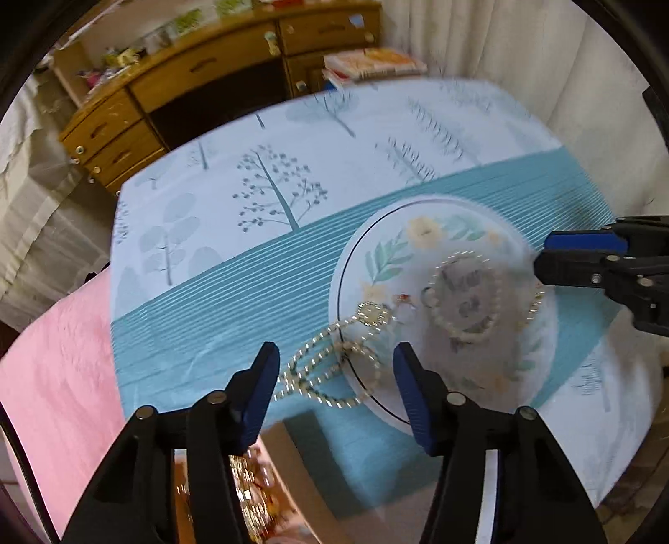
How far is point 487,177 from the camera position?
0.219 m

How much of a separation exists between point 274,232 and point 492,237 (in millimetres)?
192

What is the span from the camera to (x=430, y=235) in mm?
201

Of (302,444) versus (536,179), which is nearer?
(302,444)

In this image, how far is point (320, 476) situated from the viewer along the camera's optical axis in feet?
0.478

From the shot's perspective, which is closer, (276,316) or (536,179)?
(276,316)

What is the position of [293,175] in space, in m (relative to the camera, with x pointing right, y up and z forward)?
(-0.038, 0.104, 0.231)

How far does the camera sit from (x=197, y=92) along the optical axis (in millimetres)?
573

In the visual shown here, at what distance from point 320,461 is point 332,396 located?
0.051m

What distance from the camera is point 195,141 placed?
10.61 inches

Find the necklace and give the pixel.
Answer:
[335,368]

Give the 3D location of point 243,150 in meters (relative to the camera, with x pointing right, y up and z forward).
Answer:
(-0.102, 0.151, 0.251)

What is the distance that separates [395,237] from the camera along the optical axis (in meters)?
0.202

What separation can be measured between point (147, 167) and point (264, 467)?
0.387 metres

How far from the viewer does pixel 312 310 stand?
0.613ft

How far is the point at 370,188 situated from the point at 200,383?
0.721ft

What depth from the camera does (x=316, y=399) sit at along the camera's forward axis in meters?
0.165

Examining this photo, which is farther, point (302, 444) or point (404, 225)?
point (404, 225)
